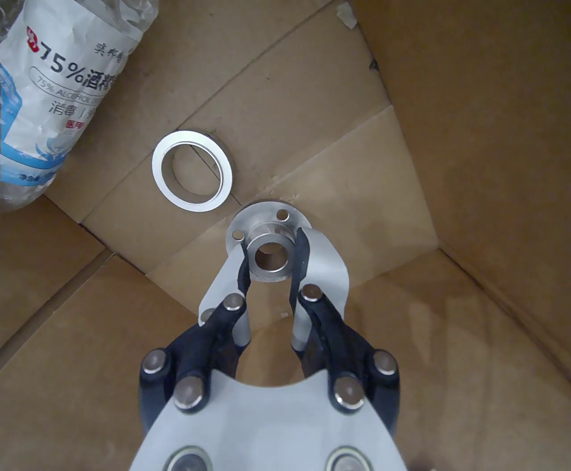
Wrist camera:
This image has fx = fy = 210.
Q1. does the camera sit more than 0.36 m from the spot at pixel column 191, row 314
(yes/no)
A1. no

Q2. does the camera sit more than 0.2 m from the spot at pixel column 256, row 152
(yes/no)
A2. no

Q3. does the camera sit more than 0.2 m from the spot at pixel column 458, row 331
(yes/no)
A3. no

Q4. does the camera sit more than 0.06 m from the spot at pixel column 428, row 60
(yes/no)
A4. yes

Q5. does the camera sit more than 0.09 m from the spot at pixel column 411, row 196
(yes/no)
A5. yes

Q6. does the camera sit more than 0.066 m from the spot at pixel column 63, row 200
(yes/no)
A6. yes

